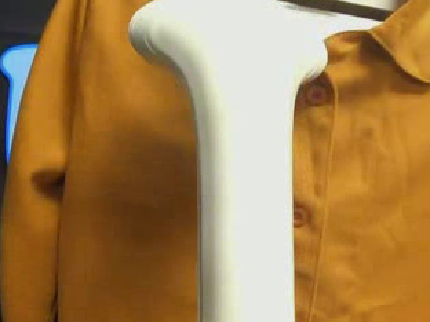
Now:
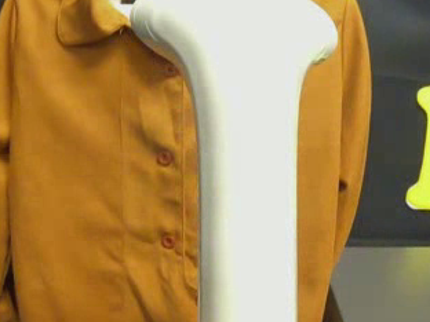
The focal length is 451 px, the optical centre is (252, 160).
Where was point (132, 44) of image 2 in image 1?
hidden
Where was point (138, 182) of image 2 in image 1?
hidden
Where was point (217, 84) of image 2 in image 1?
moved
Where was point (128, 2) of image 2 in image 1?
out of view
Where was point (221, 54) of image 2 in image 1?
moved
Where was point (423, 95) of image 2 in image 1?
out of view
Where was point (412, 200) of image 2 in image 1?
out of view
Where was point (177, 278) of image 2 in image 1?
out of view
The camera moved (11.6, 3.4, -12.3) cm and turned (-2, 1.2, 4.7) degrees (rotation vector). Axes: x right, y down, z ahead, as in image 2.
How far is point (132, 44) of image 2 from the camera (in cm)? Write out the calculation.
Same point in image 1: hidden, so can't triangulate
Depth by eye ≈ 43.8 cm
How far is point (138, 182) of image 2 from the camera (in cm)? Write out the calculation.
Same point in image 1: hidden, so can't triangulate
Depth by eye ≈ 45.8 cm
